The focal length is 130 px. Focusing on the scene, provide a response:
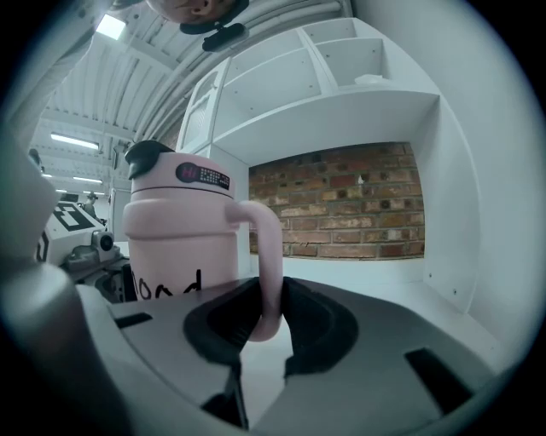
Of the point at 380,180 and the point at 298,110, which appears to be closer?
the point at 298,110

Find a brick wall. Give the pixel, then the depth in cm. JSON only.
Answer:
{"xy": [341, 204], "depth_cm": 47.4}

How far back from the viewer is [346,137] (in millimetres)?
353

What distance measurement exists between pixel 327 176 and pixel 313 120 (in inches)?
10.05

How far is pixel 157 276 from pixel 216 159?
1.419ft

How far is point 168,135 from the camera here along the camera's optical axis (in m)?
1.443

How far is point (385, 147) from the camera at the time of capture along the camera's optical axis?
1.275ft

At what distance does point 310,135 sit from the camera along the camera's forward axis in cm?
36.3

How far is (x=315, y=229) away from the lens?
519 millimetres

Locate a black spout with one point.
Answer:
[146, 155]

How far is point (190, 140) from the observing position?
0.457 m

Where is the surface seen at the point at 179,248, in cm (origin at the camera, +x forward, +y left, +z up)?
(7.4, 6.1, -2.1)

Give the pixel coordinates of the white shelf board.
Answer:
[401,286]

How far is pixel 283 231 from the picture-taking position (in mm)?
582

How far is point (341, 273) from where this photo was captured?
1.302 ft

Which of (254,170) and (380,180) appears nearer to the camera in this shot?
(380,180)

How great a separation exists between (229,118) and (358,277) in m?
0.787

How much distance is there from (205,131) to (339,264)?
67.1cm

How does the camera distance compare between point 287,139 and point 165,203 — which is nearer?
point 165,203

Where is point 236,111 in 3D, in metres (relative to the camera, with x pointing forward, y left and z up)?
(0.492, 0.163, 0.486)
